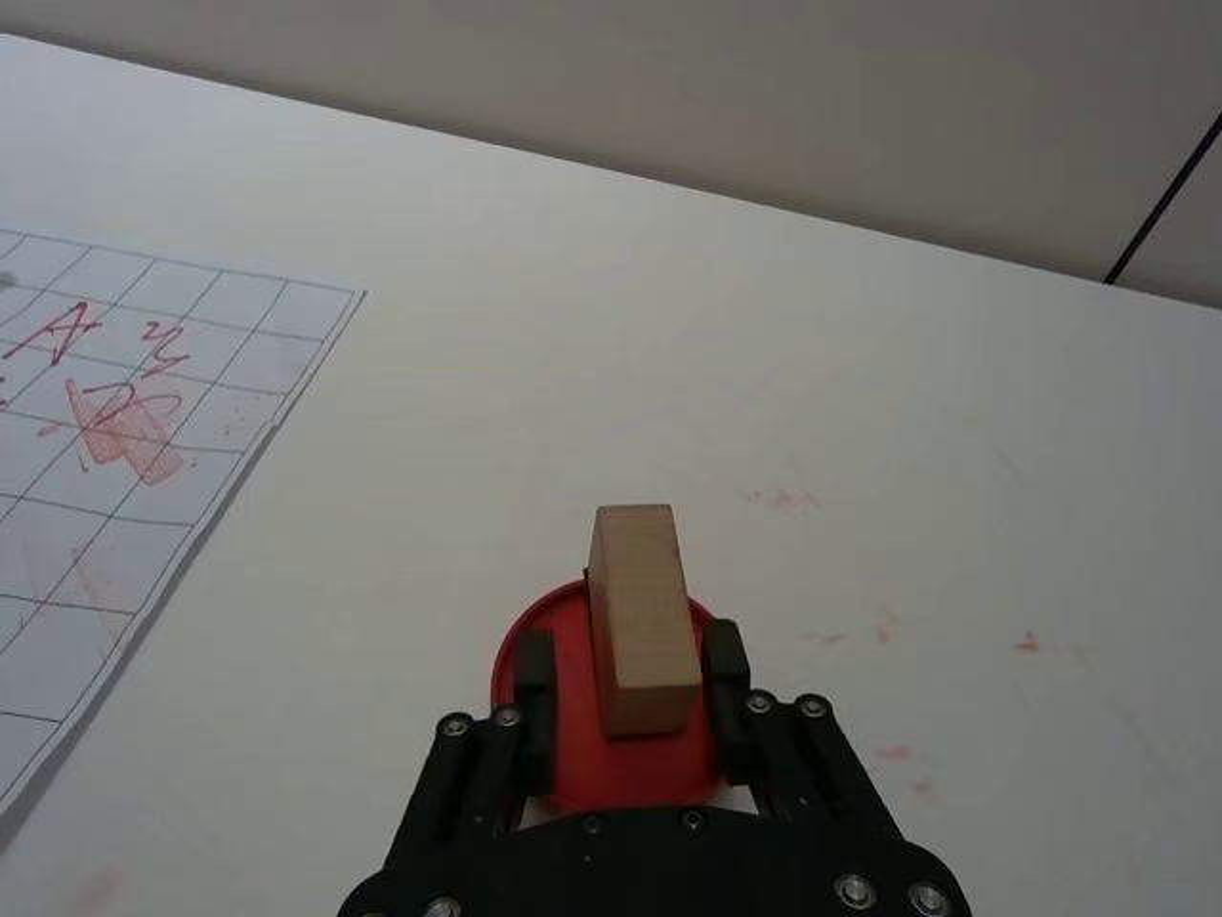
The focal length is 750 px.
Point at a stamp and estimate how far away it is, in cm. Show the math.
Pixel: (634, 602)
Endpoints: (630, 505), (655, 735)
Size in the image = sqrt((655 - 630)**2 + (735 - 505)**2) = 231 px
True size ~ 5.1 cm
Depth = focal length * true size / size in the image = 750 * 5.1 / 231 = 16.6 cm
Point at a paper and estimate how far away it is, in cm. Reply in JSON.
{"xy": [115, 554], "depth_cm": 21.1}
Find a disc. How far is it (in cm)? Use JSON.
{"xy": [611, 767], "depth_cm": 16.4}
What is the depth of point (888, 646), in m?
0.217
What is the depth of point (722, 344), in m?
0.297
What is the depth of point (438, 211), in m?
0.332
